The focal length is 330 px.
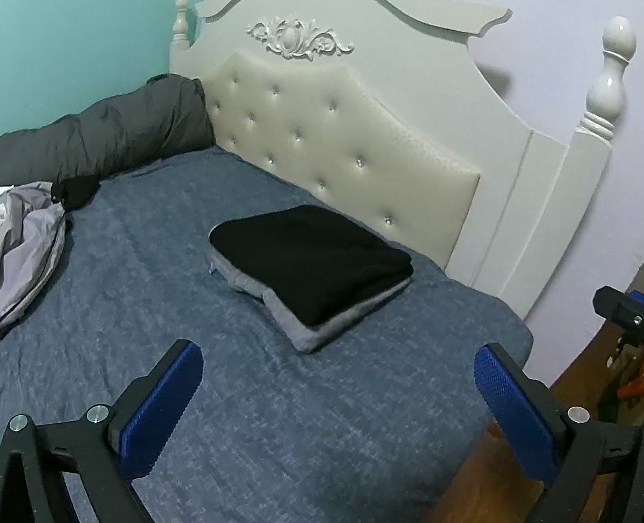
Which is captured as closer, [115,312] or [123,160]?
[115,312]

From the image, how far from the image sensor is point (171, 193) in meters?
0.824

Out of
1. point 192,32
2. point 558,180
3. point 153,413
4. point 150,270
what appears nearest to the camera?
point 153,413

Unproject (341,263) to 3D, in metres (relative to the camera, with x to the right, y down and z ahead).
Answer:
(0.029, 0.003, 0.497)

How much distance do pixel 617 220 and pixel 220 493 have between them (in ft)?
2.479

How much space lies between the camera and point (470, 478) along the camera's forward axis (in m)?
0.743

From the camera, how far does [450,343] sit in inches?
19.00

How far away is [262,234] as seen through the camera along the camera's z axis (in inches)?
22.73

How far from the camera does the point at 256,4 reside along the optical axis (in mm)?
699

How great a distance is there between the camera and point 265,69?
76.4cm

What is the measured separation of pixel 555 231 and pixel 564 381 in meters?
1.015

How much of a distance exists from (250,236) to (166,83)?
733mm

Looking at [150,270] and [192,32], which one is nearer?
[150,270]

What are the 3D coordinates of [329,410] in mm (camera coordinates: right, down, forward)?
(7, 192, 397)

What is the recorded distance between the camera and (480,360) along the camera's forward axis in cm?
10.8

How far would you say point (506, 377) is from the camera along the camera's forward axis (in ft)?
0.289

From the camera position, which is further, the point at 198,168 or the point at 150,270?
the point at 198,168

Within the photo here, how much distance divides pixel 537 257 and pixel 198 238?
67.8 centimetres

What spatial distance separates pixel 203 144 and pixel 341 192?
0.554 metres

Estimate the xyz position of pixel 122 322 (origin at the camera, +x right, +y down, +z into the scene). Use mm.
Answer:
(-344, 110, 492)

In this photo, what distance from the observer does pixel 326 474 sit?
1.074ft

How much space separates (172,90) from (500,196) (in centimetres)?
98.1

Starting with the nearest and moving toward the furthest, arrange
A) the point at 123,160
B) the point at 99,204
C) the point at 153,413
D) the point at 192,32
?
1. the point at 153,413
2. the point at 99,204
3. the point at 123,160
4. the point at 192,32
